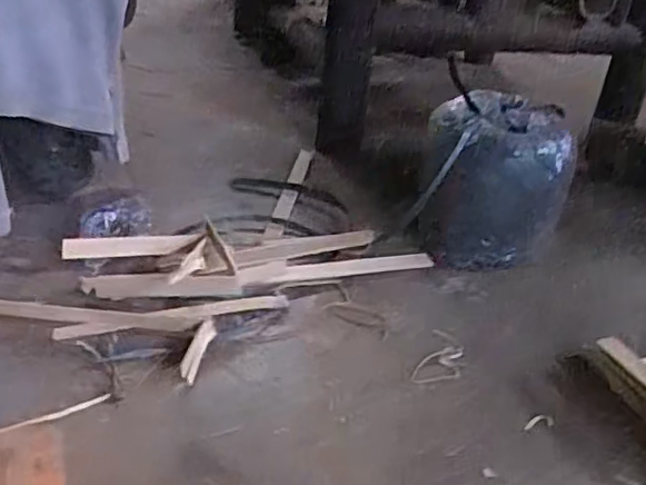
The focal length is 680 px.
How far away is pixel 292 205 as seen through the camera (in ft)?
3.287

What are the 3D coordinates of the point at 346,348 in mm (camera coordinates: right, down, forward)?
(25, 113, 723)

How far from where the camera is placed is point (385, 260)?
858 millimetres

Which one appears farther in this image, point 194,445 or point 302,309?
point 302,309

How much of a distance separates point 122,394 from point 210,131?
0.646 m

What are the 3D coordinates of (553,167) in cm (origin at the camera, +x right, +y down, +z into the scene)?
(27.6, -9.0, 81.1)

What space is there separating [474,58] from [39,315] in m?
1.027

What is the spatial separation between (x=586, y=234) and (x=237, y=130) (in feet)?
2.006

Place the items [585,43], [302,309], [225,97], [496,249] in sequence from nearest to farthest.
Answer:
[302,309] → [496,249] → [585,43] → [225,97]

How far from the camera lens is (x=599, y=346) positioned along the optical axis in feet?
2.171

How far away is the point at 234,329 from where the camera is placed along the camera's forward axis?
72.9cm

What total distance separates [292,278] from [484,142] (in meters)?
0.283

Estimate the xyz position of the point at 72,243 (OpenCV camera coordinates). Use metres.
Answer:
(-0.286, 0.001, 0.776)

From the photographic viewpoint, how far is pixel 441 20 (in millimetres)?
1333

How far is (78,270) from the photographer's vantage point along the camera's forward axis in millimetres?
799

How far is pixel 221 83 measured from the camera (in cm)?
151.7

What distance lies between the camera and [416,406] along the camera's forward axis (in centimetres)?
65.7

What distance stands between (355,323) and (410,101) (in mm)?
876

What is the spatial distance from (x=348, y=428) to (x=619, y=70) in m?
0.931

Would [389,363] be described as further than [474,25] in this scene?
No

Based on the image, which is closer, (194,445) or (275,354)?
(194,445)

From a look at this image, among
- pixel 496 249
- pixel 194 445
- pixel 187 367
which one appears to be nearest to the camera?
pixel 194 445

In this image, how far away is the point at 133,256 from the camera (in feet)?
2.654
